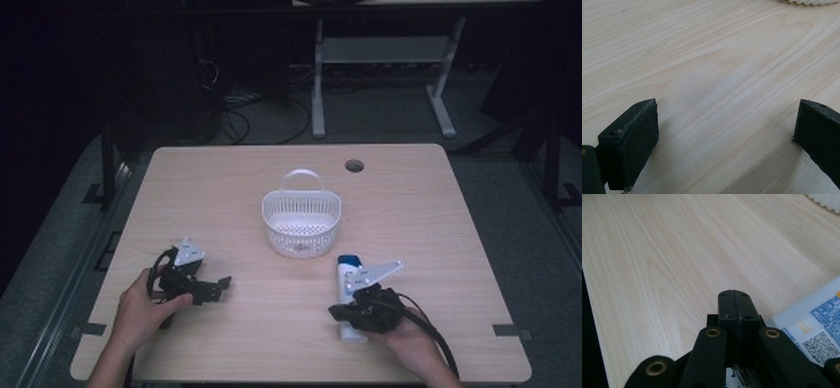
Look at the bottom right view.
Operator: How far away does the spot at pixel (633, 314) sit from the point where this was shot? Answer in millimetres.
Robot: Roughly 158 mm.
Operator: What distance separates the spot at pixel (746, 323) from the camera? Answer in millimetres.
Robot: Roughly 72 mm.
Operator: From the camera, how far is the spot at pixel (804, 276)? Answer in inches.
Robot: Roughly 5.5 in.
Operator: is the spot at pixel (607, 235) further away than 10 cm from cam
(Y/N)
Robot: Y.
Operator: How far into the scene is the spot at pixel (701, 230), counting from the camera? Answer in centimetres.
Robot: Roughly 18.5 cm.
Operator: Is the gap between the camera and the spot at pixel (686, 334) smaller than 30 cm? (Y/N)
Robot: Y.
